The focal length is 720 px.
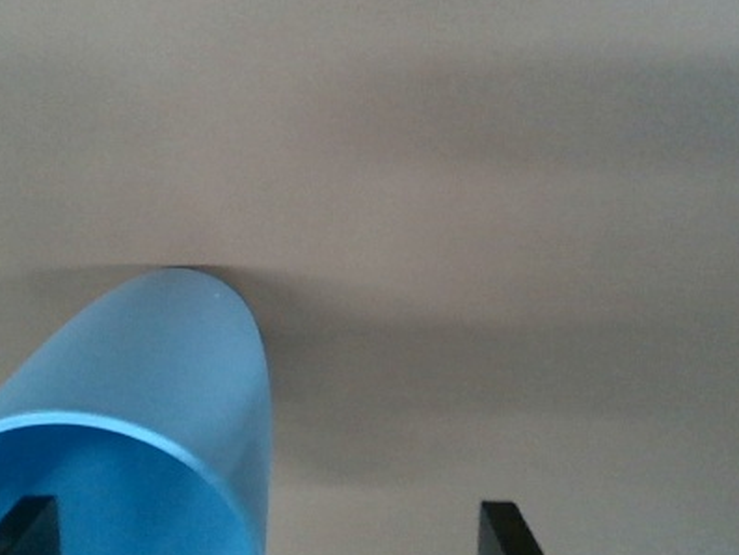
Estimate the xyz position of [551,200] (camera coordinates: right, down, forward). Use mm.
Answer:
(58, -25, 235)

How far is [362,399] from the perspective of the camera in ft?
0.864

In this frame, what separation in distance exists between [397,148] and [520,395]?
0.335 feet

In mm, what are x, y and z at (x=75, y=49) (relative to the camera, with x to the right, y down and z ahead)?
(-89, -69, 209)

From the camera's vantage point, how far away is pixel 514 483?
11.05 inches

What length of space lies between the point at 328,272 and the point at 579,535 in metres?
0.150

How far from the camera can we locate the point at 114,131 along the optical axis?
220 mm

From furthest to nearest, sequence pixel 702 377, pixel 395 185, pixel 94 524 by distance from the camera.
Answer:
pixel 702 377, pixel 395 185, pixel 94 524

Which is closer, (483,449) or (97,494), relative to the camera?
(97,494)

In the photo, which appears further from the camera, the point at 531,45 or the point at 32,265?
the point at 32,265

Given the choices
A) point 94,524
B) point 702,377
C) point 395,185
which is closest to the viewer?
point 94,524

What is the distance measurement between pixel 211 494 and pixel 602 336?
142 millimetres

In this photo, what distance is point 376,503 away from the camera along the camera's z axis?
0.928 ft

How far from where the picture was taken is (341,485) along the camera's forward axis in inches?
10.97

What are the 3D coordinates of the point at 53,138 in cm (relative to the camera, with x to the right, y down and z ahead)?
(-10.0, -4.4, 22.0)

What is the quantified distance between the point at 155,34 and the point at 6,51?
4.6 cm

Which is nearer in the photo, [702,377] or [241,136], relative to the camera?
[241,136]

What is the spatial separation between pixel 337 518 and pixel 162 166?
0.502ft

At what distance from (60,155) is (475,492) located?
0.636 ft

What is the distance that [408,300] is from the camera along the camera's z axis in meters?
0.247

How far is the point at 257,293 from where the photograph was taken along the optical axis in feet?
0.802

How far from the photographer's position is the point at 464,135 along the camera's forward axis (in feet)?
0.737

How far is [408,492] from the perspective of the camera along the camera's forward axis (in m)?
0.281
